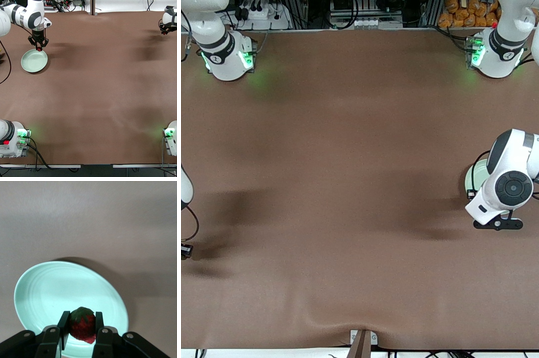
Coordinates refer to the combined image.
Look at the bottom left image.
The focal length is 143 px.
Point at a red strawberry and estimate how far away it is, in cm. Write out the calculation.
Pixel: (82, 326)
Endpoints: (82, 307), (82, 340)
Size in pixels = 340 - 307 = 33 px
Real size: about 3.2 cm
Distance from the camera = focal length * real size / size in pixels = 143 * 3.2 / 33 = 13.9 cm
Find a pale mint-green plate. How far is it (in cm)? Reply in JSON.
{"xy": [45, 291], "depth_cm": 25.8}
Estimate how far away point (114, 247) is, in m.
0.203
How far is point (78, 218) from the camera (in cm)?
19.9
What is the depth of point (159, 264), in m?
0.199
